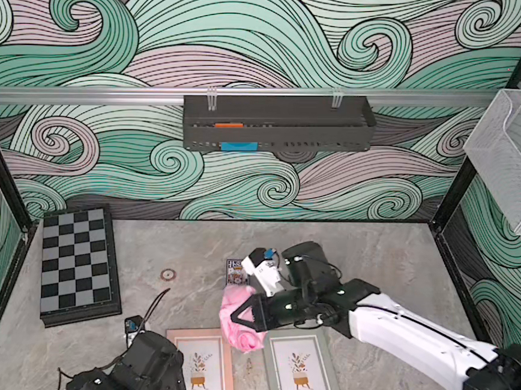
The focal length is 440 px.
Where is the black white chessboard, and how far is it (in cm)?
(79, 275), 107.0 cm
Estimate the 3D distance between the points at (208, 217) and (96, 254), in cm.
33.8
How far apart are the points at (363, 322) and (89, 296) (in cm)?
66.6
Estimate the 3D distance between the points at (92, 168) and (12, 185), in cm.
22.2
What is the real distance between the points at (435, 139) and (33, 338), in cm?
108.2
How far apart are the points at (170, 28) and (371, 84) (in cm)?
45.5
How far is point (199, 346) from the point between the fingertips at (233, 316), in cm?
17.7
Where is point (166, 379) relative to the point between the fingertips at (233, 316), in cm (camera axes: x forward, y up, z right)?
-10.0, -9.4, -11.8
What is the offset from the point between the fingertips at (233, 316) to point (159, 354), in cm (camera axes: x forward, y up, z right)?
-20.3, -2.8, -11.7
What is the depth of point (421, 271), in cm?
113.8
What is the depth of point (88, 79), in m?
0.952
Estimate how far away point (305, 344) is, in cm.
96.8
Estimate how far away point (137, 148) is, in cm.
111.1
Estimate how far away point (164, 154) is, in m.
1.115
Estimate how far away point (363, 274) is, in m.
1.121
